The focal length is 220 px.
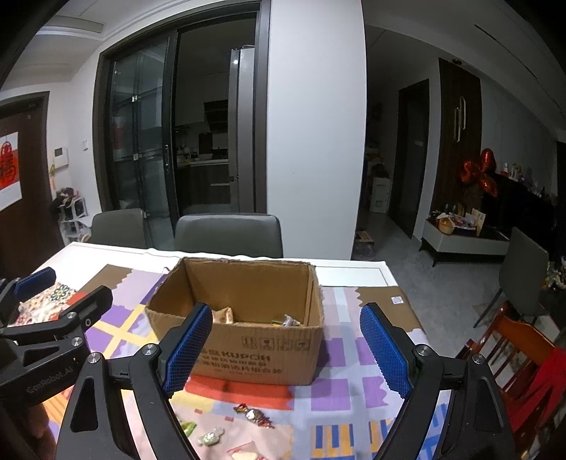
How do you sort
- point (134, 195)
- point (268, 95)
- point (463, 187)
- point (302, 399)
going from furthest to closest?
point (463, 187), point (134, 195), point (268, 95), point (302, 399)

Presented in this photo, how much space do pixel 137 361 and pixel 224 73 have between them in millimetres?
3891

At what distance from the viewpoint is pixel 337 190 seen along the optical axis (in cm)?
132.5

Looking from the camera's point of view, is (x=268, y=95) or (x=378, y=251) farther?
(x=378, y=251)

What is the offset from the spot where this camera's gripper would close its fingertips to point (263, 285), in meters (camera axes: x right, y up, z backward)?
(-0.042, -0.039, -0.253)

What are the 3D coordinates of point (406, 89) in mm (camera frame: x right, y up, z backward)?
(1696, 2177, -2166)

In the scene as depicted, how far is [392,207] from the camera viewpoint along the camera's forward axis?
3151mm

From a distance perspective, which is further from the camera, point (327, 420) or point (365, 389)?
point (365, 389)

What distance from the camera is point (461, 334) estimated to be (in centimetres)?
111.2

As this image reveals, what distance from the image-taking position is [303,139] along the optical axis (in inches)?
47.05

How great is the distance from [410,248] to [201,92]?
3.869 m

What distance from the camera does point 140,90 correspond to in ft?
3.623

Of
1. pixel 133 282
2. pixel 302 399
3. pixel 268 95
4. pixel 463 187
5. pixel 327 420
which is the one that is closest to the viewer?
pixel 327 420

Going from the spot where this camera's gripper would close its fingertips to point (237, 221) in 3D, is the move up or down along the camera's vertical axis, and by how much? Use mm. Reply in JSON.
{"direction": "up", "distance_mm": 109}

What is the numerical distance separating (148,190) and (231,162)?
756 millimetres

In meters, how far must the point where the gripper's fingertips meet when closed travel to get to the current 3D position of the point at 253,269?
0.245

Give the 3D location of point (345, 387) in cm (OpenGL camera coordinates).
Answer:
(9.7, -23.8, -29.3)

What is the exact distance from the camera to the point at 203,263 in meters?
0.367

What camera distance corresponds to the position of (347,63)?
3.092 feet

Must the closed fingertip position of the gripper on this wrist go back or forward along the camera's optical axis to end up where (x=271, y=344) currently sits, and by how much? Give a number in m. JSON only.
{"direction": "forward", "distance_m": 0.113}

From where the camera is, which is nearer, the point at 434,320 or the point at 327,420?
the point at 327,420

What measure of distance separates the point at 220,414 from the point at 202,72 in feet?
13.243

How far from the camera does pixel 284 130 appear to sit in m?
1.177

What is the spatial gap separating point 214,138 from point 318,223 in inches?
115.77

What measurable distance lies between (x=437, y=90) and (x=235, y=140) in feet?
7.332

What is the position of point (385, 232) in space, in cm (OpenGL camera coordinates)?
(132.8, 14.5, -272.1)

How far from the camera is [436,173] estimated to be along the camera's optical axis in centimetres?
187.0
